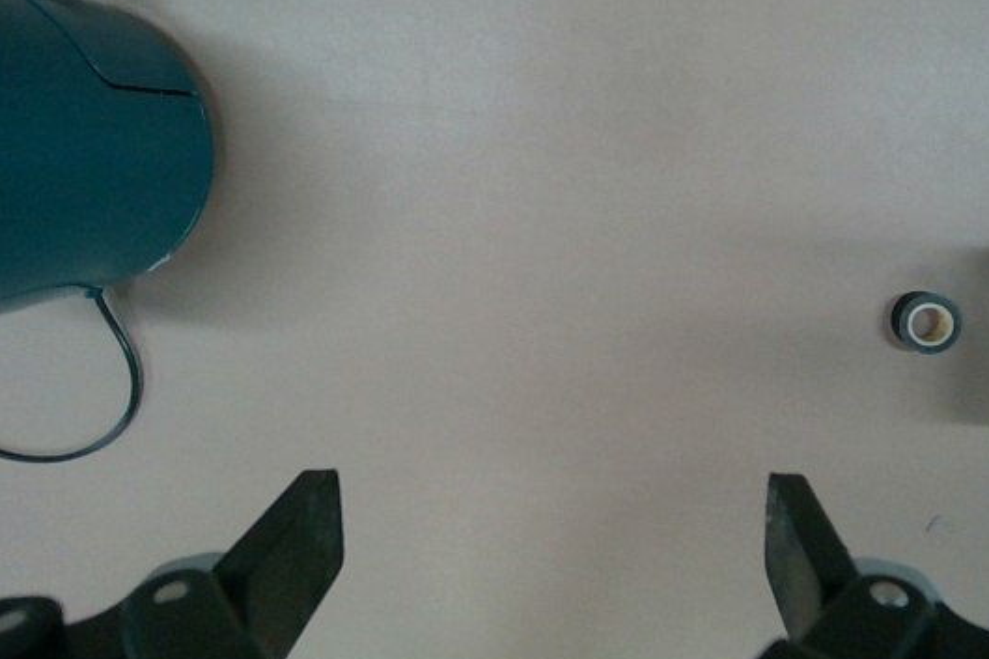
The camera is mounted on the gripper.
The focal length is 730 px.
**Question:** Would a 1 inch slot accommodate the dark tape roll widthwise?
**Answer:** no

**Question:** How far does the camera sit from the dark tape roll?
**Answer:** approximately 24.0 inches

